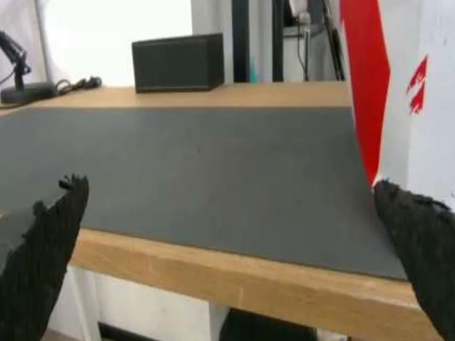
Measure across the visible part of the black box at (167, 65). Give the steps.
Real size ~ 22.4 cm
Edge pixels: (134, 68), (223, 61)
Size in the image = sqrt((223 - 134)**2 + (68 - 61)**2) = 89 px
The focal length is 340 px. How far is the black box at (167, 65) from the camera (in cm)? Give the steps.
Distance = focal length * real size / size in the image = 340 * 22.4 / 89 = 85.6 cm
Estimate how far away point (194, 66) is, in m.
0.803
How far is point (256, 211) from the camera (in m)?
0.304
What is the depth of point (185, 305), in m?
1.193
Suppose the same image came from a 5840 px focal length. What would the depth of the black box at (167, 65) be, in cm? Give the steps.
Distance = focal length * real size / size in the image = 5840 * 22.4 / 89 = 1469.8 cm
